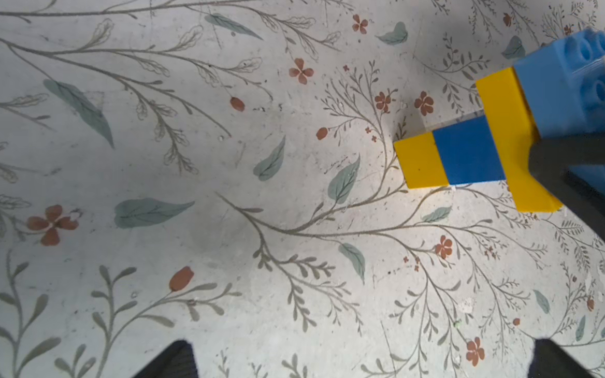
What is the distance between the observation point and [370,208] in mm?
215

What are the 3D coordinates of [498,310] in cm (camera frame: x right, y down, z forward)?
(14.9, 8.6, 25.0)

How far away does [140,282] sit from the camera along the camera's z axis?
0.566 feet

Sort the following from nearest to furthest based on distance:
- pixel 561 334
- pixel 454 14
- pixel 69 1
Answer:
pixel 69 1 → pixel 454 14 → pixel 561 334

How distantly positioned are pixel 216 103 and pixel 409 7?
15.4 centimetres

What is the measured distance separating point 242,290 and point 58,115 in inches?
4.28

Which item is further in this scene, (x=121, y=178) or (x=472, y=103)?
(x=472, y=103)

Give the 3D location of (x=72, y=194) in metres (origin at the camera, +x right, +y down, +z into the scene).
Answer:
(-0.094, 0.001, 0.165)

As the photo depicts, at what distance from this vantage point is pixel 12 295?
158 millimetres

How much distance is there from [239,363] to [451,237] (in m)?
0.153

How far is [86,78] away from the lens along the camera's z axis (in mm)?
168

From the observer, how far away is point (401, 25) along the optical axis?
231 millimetres

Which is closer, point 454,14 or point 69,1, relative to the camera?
point 69,1

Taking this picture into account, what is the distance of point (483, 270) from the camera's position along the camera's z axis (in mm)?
247

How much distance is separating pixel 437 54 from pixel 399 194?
10.7 cm

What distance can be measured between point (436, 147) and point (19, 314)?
19.4cm

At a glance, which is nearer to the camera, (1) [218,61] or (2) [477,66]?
(1) [218,61]

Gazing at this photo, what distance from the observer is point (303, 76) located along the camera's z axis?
204 mm

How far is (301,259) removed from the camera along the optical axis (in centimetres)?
19.9

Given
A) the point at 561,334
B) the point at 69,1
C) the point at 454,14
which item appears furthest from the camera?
the point at 561,334

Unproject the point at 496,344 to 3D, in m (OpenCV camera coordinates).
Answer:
(0.145, 0.108, 0.247)

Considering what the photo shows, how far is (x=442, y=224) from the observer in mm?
235

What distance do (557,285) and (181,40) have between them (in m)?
0.331
